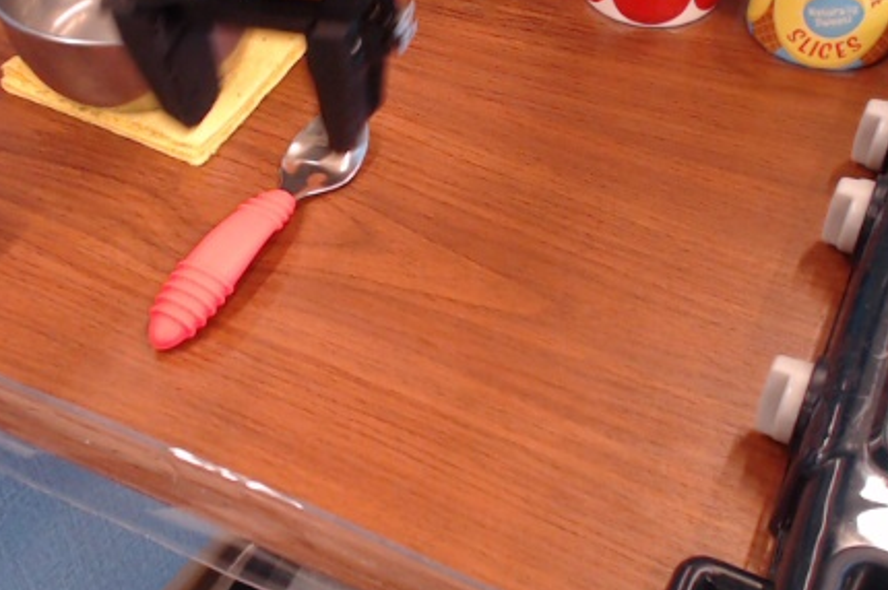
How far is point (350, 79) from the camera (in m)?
0.355
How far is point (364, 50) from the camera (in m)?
0.355
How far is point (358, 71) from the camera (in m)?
0.354
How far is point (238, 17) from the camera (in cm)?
36.8
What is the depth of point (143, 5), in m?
0.369
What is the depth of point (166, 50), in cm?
38.2
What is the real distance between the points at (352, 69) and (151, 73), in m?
0.071
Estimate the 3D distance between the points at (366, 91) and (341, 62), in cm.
3.5
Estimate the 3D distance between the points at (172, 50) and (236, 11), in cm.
3.0
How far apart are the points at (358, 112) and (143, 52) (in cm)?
7.0
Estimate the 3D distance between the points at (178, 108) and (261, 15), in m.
0.049
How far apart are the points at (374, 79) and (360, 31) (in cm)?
3.6
